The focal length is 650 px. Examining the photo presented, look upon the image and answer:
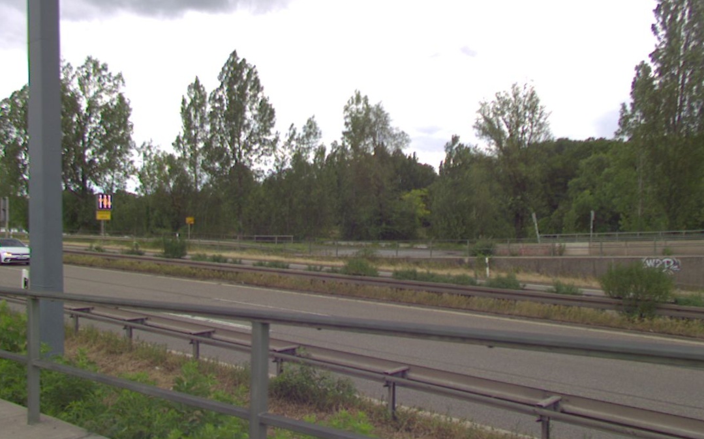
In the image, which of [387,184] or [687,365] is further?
[387,184]

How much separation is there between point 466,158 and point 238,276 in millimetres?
28553

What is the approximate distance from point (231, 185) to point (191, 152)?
672 cm

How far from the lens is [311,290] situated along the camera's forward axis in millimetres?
24797

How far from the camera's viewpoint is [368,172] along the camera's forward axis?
59.9 m

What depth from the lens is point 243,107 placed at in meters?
66.1

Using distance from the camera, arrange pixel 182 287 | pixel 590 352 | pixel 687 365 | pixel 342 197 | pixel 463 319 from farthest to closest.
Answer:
pixel 342 197 > pixel 182 287 > pixel 463 319 > pixel 590 352 > pixel 687 365

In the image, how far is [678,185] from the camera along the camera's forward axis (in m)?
43.0

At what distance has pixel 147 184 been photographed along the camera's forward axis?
3040 inches

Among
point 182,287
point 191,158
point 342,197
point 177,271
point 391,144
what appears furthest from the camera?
point 191,158

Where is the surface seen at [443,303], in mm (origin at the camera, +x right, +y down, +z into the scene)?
(2967, 2672, 21298)

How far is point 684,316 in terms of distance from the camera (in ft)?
56.2

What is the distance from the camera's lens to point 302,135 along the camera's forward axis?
2618 inches

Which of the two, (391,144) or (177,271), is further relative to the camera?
(391,144)

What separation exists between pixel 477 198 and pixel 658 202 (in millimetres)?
18307

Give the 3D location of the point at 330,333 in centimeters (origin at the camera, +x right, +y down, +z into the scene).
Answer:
(-55, 277, 1625)

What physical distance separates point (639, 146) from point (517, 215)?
9845mm

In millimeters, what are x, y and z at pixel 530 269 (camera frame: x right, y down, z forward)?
(9501, 2603, 35033)

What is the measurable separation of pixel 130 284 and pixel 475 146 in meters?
32.2

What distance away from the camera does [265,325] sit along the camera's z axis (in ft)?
56.9

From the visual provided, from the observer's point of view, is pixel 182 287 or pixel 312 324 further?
pixel 182 287

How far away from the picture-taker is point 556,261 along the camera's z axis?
34212 mm

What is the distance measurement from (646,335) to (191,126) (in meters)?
61.7
